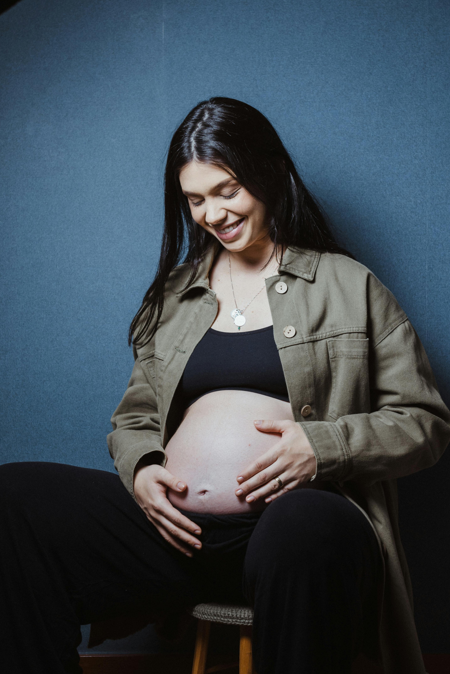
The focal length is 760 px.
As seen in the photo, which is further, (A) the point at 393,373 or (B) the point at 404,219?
(B) the point at 404,219

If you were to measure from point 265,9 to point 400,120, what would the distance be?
1.55ft

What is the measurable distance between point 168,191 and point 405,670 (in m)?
1.18

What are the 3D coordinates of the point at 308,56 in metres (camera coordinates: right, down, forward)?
(0.23, -0.76, 2.06)

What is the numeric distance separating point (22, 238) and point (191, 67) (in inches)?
25.8

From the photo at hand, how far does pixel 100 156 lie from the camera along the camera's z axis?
2076mm

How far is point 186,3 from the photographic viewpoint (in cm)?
206

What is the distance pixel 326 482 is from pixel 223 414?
0.26 metres

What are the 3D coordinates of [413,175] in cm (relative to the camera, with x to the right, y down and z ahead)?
(51, -44, 207)

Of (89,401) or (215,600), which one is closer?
(215,600)

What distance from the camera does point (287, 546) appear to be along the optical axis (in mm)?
1296

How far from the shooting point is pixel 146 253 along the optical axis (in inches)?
81.8

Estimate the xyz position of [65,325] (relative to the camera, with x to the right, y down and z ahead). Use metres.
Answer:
(-0.44, -0.03, 2.08)

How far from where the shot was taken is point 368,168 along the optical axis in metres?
2.07

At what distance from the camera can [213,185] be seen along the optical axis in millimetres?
1643

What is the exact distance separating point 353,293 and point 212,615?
0.74m

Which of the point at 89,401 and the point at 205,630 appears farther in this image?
the point at 89,401

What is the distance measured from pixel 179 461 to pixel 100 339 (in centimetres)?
61

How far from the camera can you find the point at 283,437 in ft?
4.87

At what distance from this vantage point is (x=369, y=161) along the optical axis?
206 cm

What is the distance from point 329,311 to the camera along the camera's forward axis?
5.44 feet
